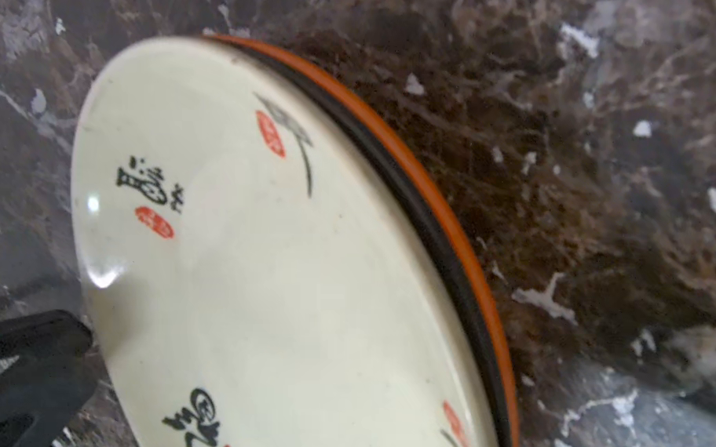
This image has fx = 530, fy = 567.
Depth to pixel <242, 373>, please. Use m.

Approx. 0.172 m.

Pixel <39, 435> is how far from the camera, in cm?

Approx. 18.3 cm.

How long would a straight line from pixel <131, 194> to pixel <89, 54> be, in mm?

Approx. 58 mm.

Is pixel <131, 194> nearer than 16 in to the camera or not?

Yes.

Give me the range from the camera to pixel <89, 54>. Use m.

Approx. 0.199 m.

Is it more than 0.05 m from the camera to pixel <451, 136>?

Yes.

